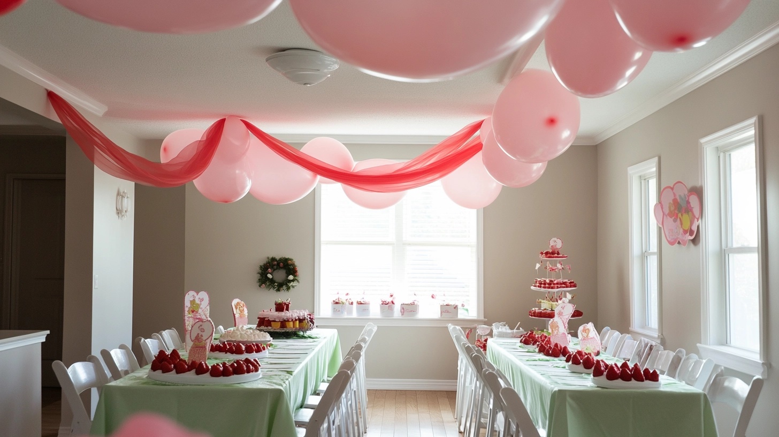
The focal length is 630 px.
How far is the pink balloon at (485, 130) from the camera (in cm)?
427.7
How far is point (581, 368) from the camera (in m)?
3.621
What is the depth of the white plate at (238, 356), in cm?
399.8
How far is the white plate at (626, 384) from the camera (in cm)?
316.4
